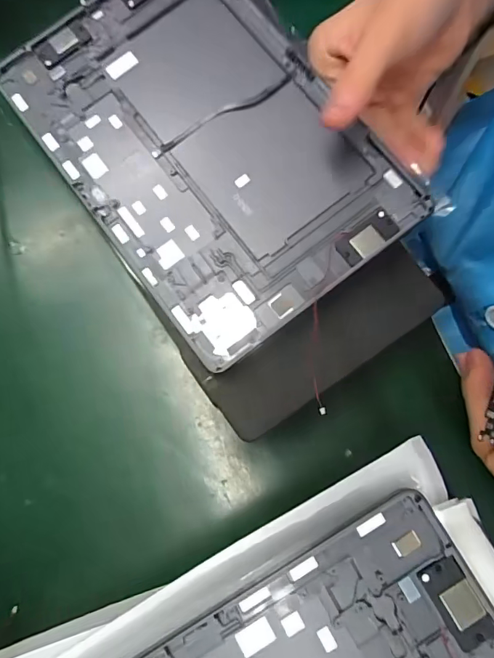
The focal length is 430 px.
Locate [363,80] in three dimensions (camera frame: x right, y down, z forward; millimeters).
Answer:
(64, -135, 244)

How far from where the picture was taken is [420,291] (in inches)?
10.75

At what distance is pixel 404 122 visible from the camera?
29.4 cm

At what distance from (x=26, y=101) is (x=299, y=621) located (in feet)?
1.14

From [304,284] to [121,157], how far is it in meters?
0.14

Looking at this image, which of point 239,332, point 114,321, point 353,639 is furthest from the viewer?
point 114,321

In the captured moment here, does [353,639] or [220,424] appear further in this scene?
[220,424]

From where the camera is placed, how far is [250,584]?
0.19 metres

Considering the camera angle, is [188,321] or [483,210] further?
[483,210]

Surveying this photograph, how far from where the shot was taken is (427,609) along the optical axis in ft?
0.61

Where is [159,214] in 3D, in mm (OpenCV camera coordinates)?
(-55, -71, 278)

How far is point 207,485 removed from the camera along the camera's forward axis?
0.26 meters

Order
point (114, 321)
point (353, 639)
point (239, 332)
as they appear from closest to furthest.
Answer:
point (353, 639)
point (239, 332)
point (114, 321)

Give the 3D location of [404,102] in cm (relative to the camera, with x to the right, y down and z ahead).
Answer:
(10.6, -15.0, 29.8)

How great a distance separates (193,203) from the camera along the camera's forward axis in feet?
0.91

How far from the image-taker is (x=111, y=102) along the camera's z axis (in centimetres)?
29.5

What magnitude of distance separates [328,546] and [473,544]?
7.2cm

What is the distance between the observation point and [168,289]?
266 mm

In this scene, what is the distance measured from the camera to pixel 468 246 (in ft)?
1.02

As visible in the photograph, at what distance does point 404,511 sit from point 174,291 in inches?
6.82

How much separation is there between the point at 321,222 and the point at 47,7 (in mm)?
298

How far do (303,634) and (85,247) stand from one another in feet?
0.83
